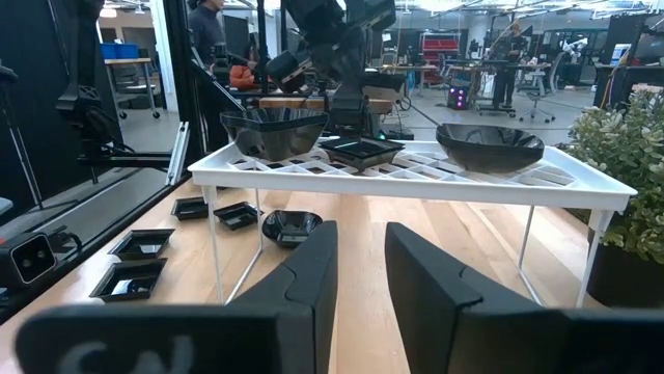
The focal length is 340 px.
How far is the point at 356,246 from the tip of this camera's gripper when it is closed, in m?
0.35

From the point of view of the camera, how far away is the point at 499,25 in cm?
379.1

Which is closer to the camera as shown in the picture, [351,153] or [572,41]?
[351,153]

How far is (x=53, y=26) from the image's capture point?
7.204 feet

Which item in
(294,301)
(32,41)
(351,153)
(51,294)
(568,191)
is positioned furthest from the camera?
(32,41)

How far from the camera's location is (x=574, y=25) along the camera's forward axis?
12.083 ft

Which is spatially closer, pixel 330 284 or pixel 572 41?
pixel 330 284

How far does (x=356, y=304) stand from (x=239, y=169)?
181 millimetres

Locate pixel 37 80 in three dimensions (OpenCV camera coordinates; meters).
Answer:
(-1.871, -0.682, 2.121)

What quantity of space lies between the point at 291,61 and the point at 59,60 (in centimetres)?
263.2

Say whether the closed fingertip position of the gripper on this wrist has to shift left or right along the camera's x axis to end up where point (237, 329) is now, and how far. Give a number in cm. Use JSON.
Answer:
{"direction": "left", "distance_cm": 2.0}

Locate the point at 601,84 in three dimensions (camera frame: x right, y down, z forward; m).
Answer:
(2.618, -1.002, 3.240)

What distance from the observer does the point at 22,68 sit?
2031mm

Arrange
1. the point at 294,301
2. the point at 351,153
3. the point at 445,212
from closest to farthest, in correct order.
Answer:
the point at 294,301 < the point at 351,153 < the point at 445,212

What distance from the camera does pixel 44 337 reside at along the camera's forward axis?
0.03 m

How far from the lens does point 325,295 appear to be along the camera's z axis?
0.07 metres

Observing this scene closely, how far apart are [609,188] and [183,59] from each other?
2.341ft

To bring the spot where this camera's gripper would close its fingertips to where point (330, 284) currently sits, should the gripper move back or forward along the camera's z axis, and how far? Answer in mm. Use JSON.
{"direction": "back", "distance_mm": 28}

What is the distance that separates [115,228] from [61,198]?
224.2cm

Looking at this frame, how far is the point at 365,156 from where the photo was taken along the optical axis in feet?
0.99

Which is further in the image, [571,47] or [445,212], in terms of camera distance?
[571,47]

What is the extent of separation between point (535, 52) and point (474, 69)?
2.299ft

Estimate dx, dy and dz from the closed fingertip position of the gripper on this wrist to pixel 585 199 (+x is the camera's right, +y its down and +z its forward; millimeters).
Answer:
(174, -10, 134)

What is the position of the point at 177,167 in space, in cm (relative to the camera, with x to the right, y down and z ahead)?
(-32.0, -4.2, 69.7)

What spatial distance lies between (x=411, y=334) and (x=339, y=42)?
1.330 ft

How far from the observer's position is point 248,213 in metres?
0.53

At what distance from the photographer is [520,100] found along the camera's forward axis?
4.03 meters
